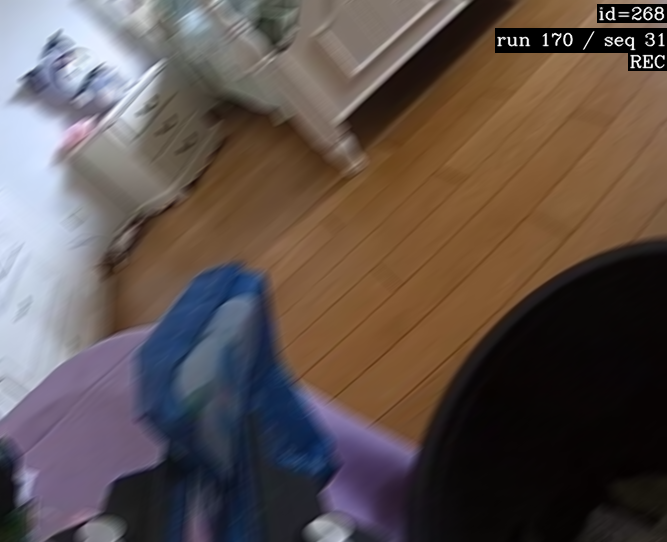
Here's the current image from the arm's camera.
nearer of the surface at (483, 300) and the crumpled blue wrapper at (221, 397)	crumpled blue wrapper at (221, 397)
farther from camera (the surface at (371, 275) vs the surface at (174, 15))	surface at (174, 15)
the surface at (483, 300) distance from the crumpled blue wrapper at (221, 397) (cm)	91
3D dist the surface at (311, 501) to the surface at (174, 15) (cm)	328
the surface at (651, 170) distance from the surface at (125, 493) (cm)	105
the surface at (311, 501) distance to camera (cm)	9
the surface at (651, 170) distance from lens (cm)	87
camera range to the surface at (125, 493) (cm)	8
